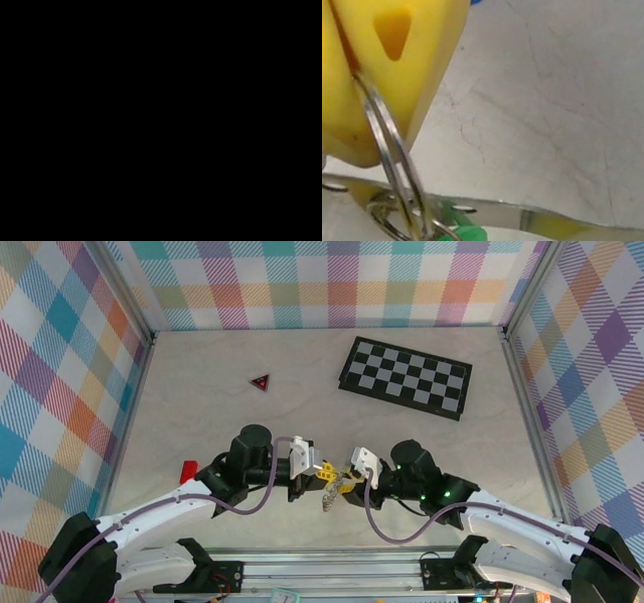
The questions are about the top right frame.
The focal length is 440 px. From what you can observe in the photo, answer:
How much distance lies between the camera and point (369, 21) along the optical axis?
5.3cm

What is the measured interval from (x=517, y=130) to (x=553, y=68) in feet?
0.20

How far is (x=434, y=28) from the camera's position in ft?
0.19

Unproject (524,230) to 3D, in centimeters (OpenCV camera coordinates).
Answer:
(2.3, 6.1, 24.8)

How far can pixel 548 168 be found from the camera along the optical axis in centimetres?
27.6

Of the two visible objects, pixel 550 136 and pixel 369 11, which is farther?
pixel 550 136

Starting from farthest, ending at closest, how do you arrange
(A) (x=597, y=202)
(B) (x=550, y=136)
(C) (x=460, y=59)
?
(C) (x=460, y=59), (B) (x=550, y=136), (A) (x=597, y=202)

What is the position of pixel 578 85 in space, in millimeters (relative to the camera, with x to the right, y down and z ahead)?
(67, -25, 316)

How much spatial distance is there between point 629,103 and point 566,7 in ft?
0.34

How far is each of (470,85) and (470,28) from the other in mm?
59

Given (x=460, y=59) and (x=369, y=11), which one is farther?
(x=460, y=59)

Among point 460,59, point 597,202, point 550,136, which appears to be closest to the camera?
point 597,202

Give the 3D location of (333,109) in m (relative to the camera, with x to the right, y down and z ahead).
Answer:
(-0.019, -0.001, 0.054)

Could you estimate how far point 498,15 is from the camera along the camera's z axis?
0.36m

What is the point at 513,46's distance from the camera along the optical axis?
13.30 inches

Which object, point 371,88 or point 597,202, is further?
point 597,202

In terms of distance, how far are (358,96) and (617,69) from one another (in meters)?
0.30

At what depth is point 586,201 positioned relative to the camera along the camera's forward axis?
0.26 metres

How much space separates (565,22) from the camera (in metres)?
0.35

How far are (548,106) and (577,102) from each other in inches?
0.80

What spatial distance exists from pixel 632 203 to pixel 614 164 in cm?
2.7

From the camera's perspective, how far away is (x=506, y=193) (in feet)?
0.87

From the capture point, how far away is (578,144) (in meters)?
0.29
